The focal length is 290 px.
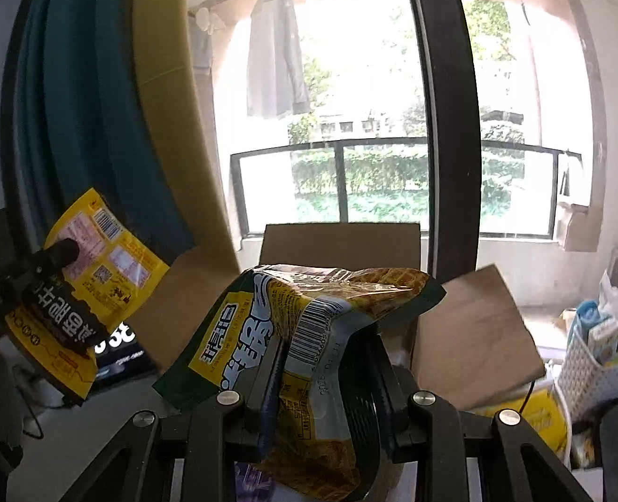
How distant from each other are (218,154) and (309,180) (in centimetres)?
65.5

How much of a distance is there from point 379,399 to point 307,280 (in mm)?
63

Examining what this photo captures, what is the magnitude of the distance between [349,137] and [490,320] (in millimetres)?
1701

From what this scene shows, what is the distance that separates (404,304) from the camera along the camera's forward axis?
103mm

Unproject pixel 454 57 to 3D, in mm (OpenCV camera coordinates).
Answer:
(194, -271, 296)

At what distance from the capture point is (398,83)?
1530mm

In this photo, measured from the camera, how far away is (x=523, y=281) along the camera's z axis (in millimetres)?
1598

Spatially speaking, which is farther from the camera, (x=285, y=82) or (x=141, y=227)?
(x=285, y=82)

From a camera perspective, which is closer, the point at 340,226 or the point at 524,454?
the point at 524,454

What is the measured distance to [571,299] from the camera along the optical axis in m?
1.464

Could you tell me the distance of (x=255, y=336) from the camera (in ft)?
0.437

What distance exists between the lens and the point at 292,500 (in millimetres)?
231

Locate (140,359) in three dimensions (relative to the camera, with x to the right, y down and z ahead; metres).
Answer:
(-0.310, 0.192, 0.437)

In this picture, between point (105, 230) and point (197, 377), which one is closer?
point (197, 377)

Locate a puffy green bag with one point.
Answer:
[309,335]

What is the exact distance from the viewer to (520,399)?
0.763 feet

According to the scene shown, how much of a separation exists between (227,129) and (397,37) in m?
1.290

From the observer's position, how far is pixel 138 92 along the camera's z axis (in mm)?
325
